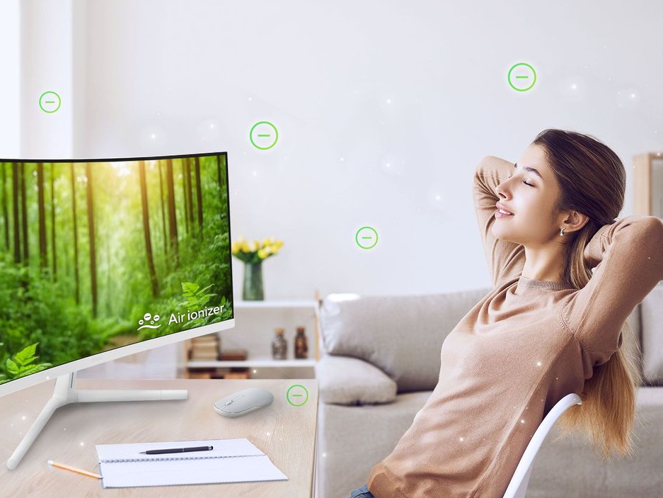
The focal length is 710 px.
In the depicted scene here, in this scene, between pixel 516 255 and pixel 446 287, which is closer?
pixel 516 255

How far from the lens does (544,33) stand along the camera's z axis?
3697mm

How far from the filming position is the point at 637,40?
3720mm

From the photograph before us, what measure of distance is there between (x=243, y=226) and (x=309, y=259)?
388mm

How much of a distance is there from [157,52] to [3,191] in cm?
290

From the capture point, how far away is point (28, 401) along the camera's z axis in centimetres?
127

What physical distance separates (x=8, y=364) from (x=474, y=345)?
2.26 ft

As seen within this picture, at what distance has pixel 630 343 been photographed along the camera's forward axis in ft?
4.59

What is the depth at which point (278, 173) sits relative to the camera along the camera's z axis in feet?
12.2

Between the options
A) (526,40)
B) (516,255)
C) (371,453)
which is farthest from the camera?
(526,40)

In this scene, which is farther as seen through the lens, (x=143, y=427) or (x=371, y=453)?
(x=371, y=453)

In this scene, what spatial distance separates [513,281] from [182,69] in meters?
2.85

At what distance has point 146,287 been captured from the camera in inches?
47.4

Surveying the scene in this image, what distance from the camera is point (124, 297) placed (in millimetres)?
1164

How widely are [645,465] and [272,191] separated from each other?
215 cm

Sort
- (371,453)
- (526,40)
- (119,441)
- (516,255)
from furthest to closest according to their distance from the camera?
(526,40), (371,453), (516,255), (119,441)

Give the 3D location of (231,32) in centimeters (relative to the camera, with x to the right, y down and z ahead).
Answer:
(-52, -112, 368)

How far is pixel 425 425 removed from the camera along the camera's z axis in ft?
3.78

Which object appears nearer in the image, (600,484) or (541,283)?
(541,283)

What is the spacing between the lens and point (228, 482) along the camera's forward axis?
864mm

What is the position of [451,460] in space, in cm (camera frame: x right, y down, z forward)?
(19, 33, 111)

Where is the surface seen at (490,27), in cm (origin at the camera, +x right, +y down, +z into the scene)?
(82, -113, 370)

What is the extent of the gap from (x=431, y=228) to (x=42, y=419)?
2.85 m
